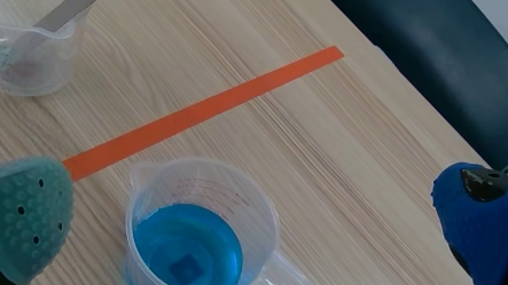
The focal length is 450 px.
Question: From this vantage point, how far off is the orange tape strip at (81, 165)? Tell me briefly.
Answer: About 34.7 centimeters from the camera.

